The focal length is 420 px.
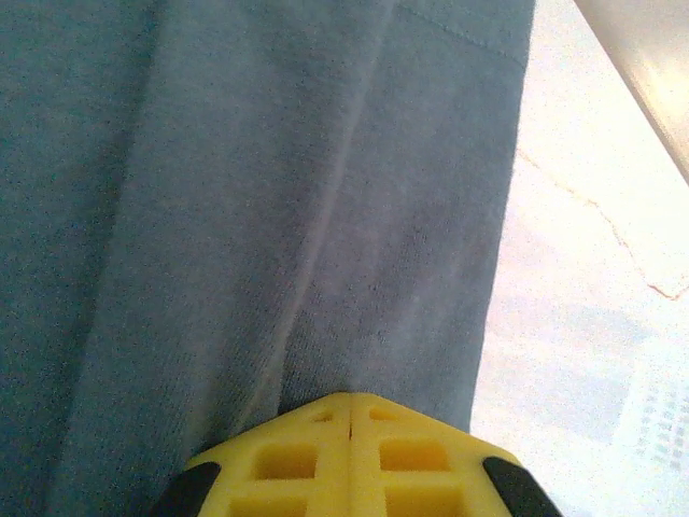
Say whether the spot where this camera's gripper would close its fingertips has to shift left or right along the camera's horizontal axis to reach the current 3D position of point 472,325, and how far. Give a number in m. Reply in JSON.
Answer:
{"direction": "right", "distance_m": 0.034}

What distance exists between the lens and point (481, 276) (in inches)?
4.67

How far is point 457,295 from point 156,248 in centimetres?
7.7

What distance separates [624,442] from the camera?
17.9 cm

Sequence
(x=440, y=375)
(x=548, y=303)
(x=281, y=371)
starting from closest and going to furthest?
(x=281, y=371), (x=440, y=375), (x=548, y=303)

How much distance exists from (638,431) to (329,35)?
0.208m

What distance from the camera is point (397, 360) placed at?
0.102m

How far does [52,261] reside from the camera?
0.064 meters

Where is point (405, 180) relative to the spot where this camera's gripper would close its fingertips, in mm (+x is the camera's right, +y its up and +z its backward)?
(13, 53, -8)

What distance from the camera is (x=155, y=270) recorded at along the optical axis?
6.7cm

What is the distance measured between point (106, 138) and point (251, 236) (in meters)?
0.028

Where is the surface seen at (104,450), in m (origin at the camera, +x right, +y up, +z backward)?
(-0.037, -0.030, -0.064)

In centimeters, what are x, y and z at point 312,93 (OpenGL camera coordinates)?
(-0.6, 3.2, -8.3)

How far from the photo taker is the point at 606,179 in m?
0.163

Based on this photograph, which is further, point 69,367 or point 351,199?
point 351,199

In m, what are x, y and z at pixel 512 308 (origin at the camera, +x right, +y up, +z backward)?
(0.052, -0.016, -0.130)

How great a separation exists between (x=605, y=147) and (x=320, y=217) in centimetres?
13.4

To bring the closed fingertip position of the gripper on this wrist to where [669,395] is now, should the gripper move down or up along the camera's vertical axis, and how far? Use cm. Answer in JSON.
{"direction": "down", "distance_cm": 3.3}

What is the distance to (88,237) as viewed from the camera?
66 millimetres

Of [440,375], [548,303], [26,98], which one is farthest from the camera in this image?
[548,303]

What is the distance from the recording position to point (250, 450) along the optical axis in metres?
0.068

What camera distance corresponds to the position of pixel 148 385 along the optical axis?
0.066 m

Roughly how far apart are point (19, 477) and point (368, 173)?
80mm

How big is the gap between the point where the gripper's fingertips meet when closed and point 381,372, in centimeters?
1.2

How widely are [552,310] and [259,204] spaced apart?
0.111 m

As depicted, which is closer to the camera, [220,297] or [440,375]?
[220,297]
